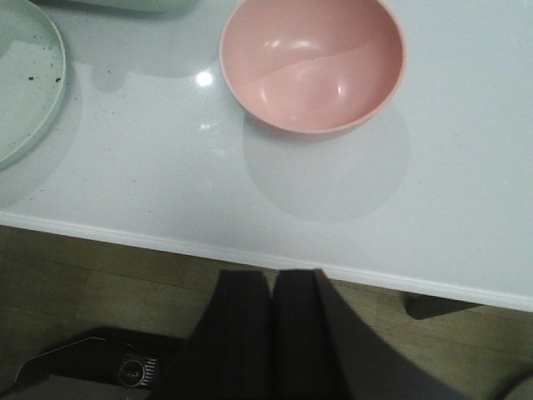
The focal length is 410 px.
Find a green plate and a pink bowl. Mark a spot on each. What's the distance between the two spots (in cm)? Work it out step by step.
Green plate: pixel (32, 49), depth ≈ 36.6 cm
Pink bowl: pixel (311, 66), depth ≈ 35.6 cm
Difference in the image plane ≈ 24.7 cm
Depth difference = 36.6 − 35.6 = 1.0 cm
Distance = √(difference in the image plane² + depth difference²) = √(24.7² + 1.0²) = 24.7 cm
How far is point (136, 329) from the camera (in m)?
1.043
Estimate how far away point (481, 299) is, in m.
0.301
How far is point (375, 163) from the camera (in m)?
0.336
